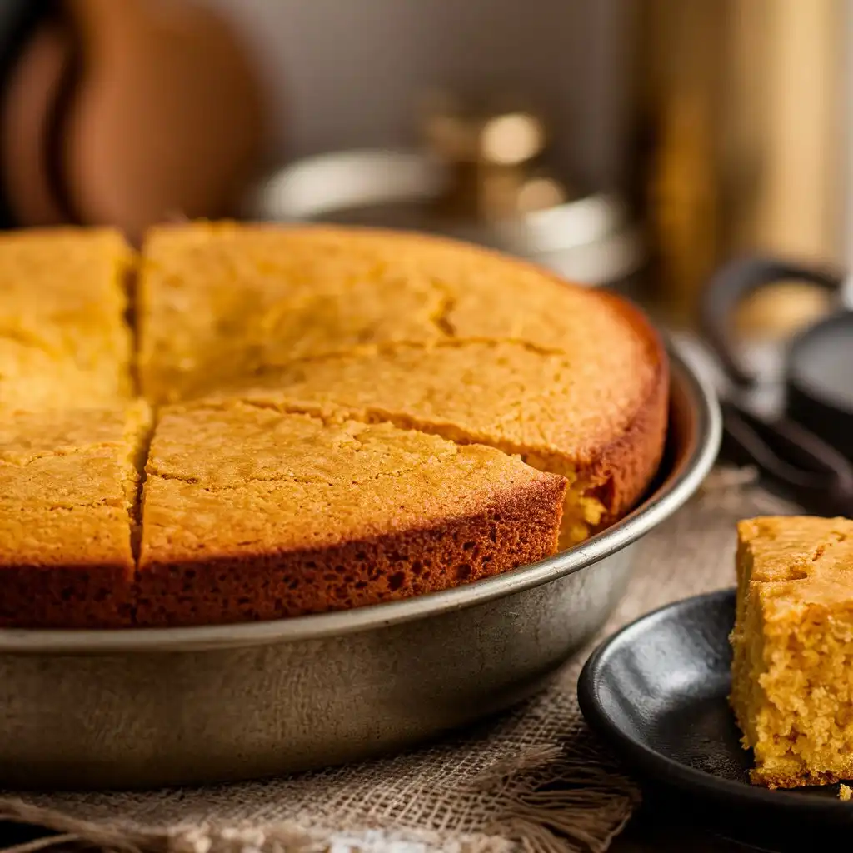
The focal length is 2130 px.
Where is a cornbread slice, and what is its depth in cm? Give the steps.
Position in the image: (351, 304)
Edge pixels: (142, 299), (645, 325)
Apparent span = sqrt((645 - 142)**2 + (325 - 299)**2) = 504 px
Physical span ~ 11.9 cm
Distance = focal length * physical span / apparent span = 2130 * 11.9 / 504 = 50.3 cm
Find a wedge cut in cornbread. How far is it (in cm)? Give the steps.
Position in the image: (323, 513)
Edge pixels: (142, 521), (559, 506)
Apparent span = sqrt((559 - 142)**2 + (521 - 506)**2) = 417 px
Physical span ~ 8.1 cm
Distance = focal length * physical span / apparent span = 2130 * 8.1 / 417 = 41.4 cm
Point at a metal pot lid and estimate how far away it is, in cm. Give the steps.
Position in the image: (415, 197)
Edge pixels: (257, 183), (643, 248)
Apparent span = sqrt((643 - 257)**2 + (248 - 183)**2) = 391 px
Physical span ~ 14.4 cm
Distance = focal length * physical span / apparent span = 2130 * 14.4 / 391 = 78.4 cm
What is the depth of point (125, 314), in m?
0.516
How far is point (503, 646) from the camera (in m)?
0.421
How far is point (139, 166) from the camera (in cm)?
79.2
